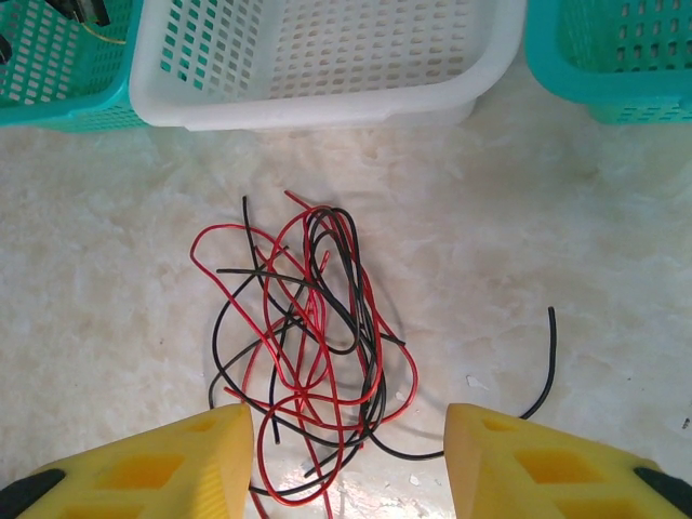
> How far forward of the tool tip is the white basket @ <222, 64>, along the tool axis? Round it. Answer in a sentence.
The approach-axis offset between the TCP and the white basket @ <222, 64> is 32 cm.
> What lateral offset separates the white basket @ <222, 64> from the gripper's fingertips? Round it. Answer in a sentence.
Measured sideways from the fingers, the position of the white basket @ <222, 64> is 10 cm to the left.
